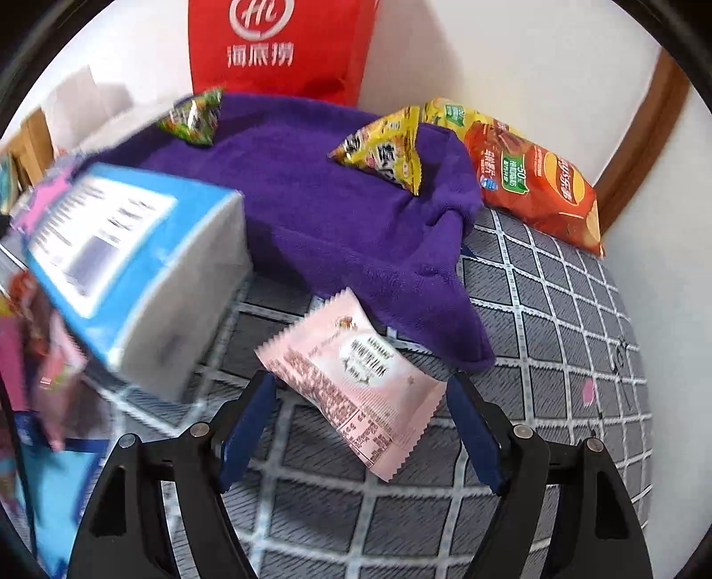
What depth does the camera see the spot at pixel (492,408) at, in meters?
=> About 0.081 m
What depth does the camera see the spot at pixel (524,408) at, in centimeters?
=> About 12.8 cm
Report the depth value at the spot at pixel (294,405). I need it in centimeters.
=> About 11.5 cm
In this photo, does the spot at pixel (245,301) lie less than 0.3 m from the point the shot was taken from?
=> Yes
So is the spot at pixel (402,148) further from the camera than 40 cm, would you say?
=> No
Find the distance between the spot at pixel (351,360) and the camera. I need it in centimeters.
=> About 11.7 cm
